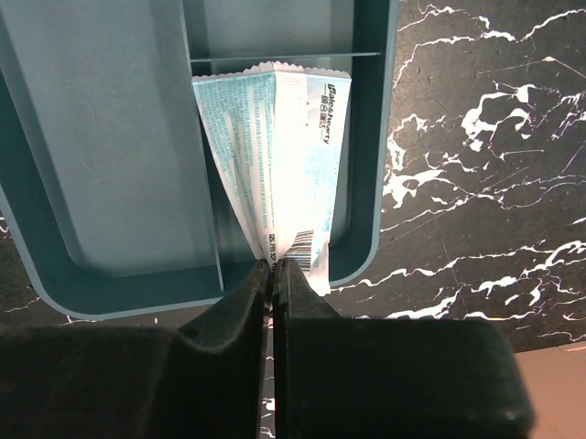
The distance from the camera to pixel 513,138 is 7.9 inches.
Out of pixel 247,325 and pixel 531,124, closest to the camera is pixel 247,325.
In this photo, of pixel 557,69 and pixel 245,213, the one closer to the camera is pixel 245,213.
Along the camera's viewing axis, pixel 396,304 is 9.4 inches out.
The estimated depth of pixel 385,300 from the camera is 9.2 inches.
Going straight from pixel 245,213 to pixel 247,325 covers 2.7 inches.
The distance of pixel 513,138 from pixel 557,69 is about 1.5 inches.
